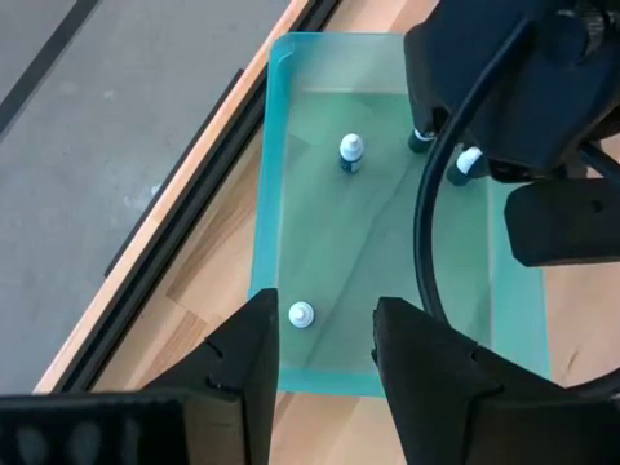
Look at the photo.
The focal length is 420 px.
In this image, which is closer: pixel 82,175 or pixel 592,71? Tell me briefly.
Pixel 592,71 sits closer.
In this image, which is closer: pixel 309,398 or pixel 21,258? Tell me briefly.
Pixel 309,398 sits closer.
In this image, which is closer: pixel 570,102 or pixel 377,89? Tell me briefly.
Pixel 570,102 sits closer.
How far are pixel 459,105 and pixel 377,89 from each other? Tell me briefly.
Roughly 24.4 cm.
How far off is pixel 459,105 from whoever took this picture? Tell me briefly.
That's 14.0 cm.
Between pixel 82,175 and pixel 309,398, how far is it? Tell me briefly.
I'd say 125.6 cm.
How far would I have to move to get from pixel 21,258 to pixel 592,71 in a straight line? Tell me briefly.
Close to 149.9 cm.
